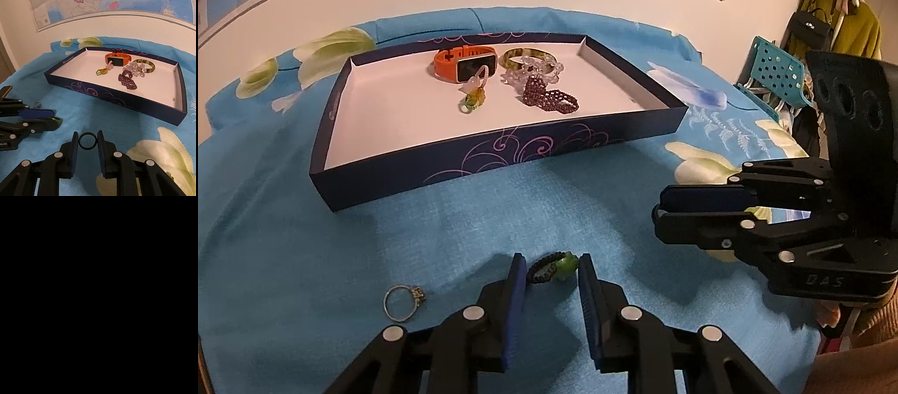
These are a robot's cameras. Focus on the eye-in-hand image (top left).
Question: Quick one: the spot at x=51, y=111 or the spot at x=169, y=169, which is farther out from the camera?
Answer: Looks like the spot at x=51, y=111.

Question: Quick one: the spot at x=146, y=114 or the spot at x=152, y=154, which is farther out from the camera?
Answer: Looks like the spot at x=146, y=114.

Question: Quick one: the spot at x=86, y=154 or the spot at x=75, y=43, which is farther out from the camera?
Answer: Looks like the spot at x=75, y=43.

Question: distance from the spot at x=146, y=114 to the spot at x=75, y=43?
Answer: Estimated: 17.3 in.

